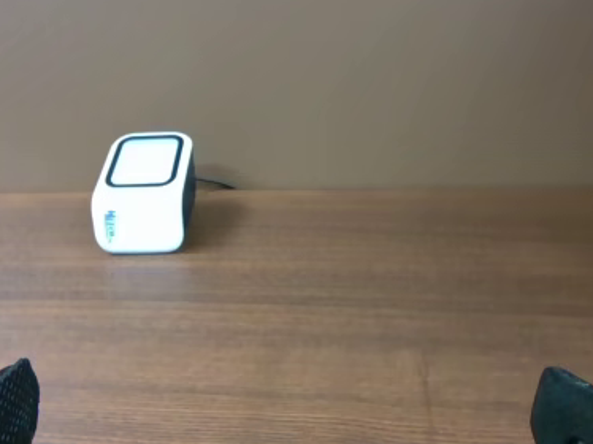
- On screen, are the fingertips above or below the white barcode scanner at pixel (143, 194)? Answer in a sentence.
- The fingertips appear below the white barcode scanner at pixel (143, 194) in the photo.
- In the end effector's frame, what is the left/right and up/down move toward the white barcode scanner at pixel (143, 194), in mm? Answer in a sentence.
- The gripper should go 139 mm to the left and 126 mm down.
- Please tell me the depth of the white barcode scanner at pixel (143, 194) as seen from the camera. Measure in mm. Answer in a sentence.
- The white barcode scanner at pixel (143, 194) sits about 494 mm away.
